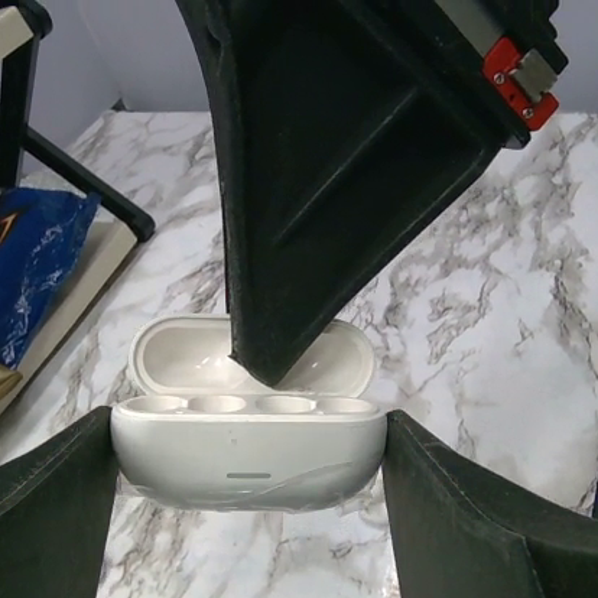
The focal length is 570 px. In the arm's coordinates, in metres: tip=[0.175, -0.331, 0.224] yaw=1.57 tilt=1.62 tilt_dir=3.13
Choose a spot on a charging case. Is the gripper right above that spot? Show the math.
Charging case: at (211, 439)
Where the gripper would land: (251, 424)
Gap right in the image ≈ -0.004 m
Gap up in the image ≈ -0.016 m
Image right, in the arm's axes = (cos(yaw), sin(yaw)) = (cos(1.57), sin(1.57)) = (0.001, 1.000)
Image up, in the arm's axes = (-sin(yaw), cos(yaw)) = (-1.000, 0.001)
Move = gap right × image right + gap up × image up = -0.004 × (0.001, 1.000) + (-0.016) × (-1.000, 0.001) = (0.016, -0.004) m
Goal = tip + move = (0.175, -0.331) + (0.016, -0.004) = (0.191, -0.335) m
Distance to move = √(0.016² + (-0.004)²) = 0.016 m
Lined up (within 0.02 m)? 0.016 < 0.02, so yes
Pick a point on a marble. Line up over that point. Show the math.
Marble: at (494, 318)
Where the gripper would land: (251, 424)
Gap right in the image ≈ 0.121 m
Gap up in the image ≈ 0.213 m
Image right, in the arm's axes = (cos(yaw), sin(yaw)) = (cos(1.57), sin(1.57)) = (0.001, 1.000)
Image up, in the arm's axes = (-sin(yaw), cos(yaw)) = (-1.000, 0.001)
Move = gap right × image right + gap up × image up = 0.121 × (0.001, 1.000) + 0.213 × (-1.000, 0.001) = (-0.213, 0.121) m
Goal = tip + move = (0.175, -0.331) + (-0.213, 0.121) = (-0.038, -0.210) m
Distance to move = √((-0.213)² + 0.121²) = 0.245 m
Lined up already (within 0.02 m)? 0.245 ≥ 0.02, so no
